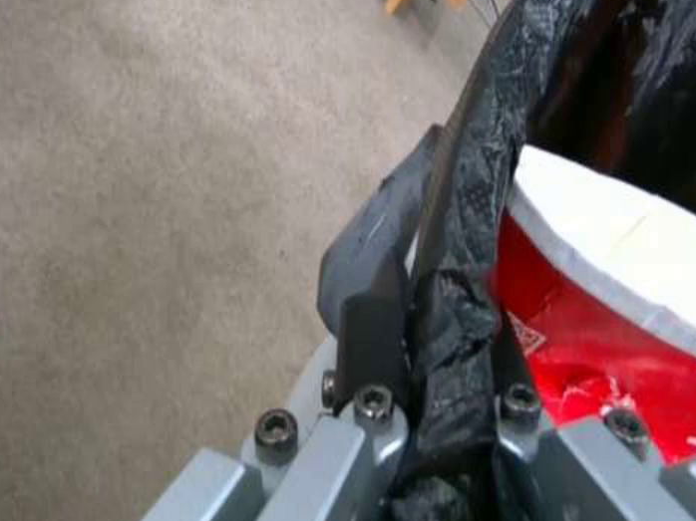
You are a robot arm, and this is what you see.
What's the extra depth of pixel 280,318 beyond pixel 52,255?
15.5 cm.

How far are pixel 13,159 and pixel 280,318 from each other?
33.0 cm.

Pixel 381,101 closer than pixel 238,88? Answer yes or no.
No.

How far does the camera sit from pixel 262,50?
91.6 cm.

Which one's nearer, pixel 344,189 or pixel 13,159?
Pixel 13,159.

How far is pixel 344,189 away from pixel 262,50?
24.8 cm.

